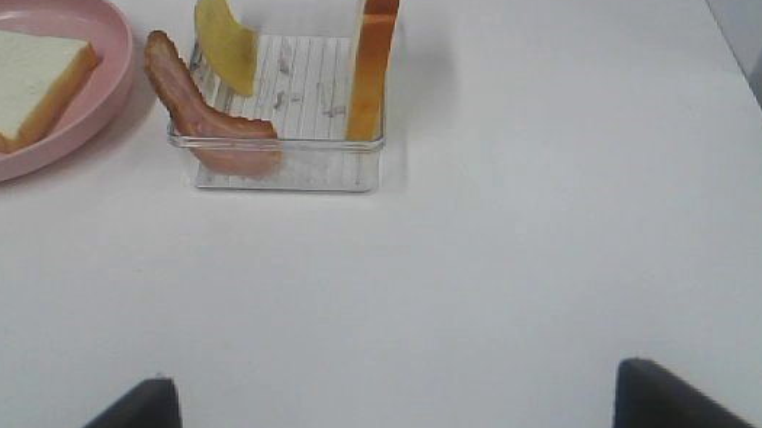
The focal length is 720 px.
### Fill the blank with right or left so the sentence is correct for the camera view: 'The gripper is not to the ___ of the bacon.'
Left.

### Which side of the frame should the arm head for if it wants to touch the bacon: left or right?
Left.

